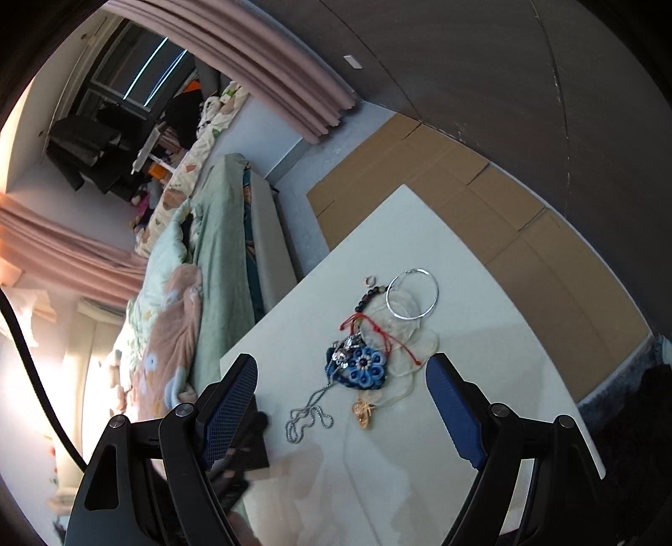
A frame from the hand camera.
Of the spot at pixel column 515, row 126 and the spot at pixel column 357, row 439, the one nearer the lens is the spot at pixel column 357, row 439.
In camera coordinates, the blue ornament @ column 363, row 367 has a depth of 22.6 cm.
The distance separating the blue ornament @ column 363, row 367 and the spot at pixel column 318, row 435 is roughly 10.4 cm.
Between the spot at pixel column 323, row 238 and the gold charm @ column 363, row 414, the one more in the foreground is the gold charm @ column 363, row 414.
